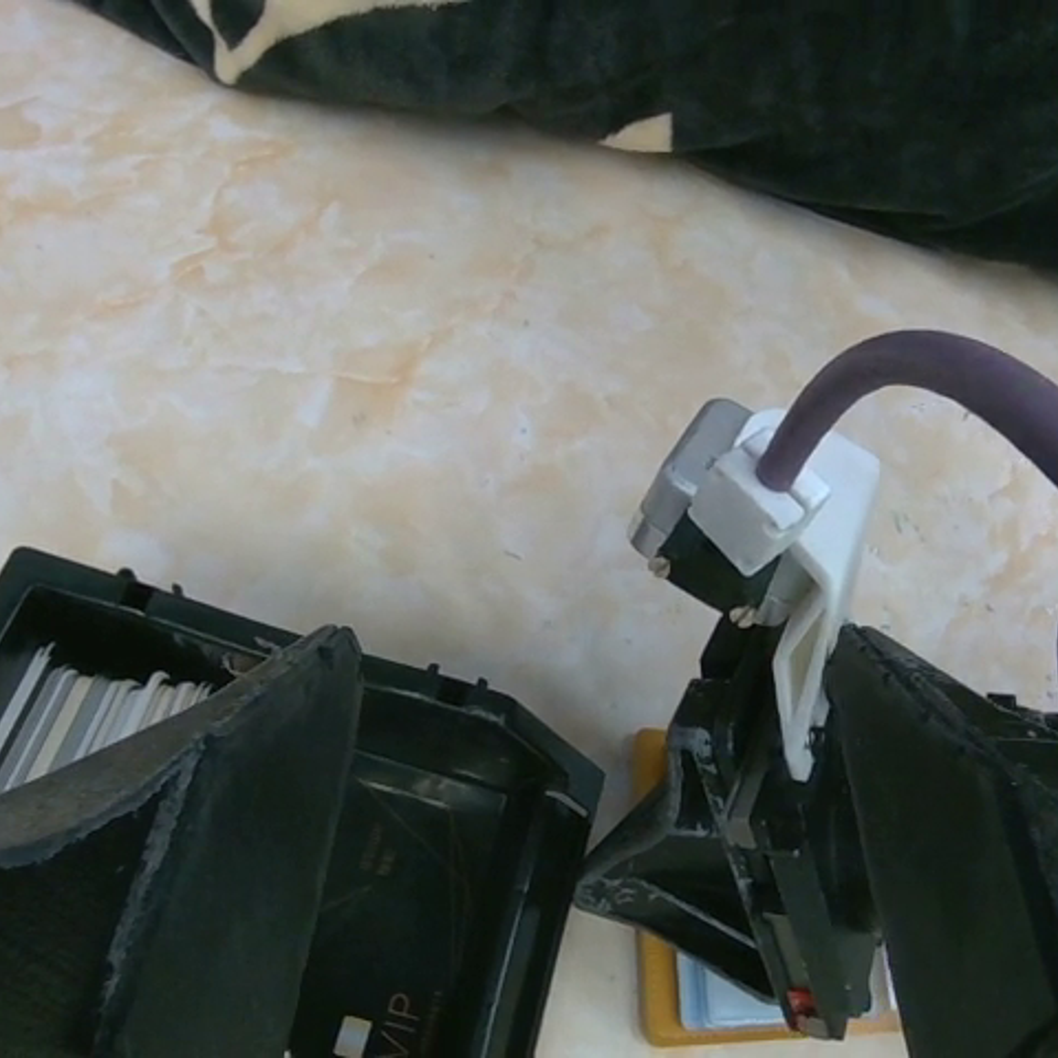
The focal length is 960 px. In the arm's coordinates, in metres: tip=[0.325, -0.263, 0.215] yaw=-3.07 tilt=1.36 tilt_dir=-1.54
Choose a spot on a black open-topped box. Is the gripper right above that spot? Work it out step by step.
Black open-topped box: pixel (466, 805)
Spot straight below the gripper: (476, 857)
Offset right in the picture ≈ -0.005 m
Offset up in the picture ≈ 0.017 m
Picture right, in the arm's axes = (cos(yaw), sin(yaw)) = (cos(-3.07), sin(-3.07)) = (-0.997, -0.072)
Picture up, in the arm's axes = (-sin(yaw), cos(yaw)) = (0.072, -0.997)
Move = offset right × picture right + offset up × picture up = -0.005 × (-0.997, -0.072) + 0.017 × (0.072, -0.997) = (0.006, -0.017) m
Target = tip + move = (0.325, -0.263) + (0.006, -0.017) = (0.331, -0.280) m
Distance to move = √(0.006² + (-0.017)²) = 0.018 m
Lined up (within 0.02 m)? 0.018 < 0.02, so yes
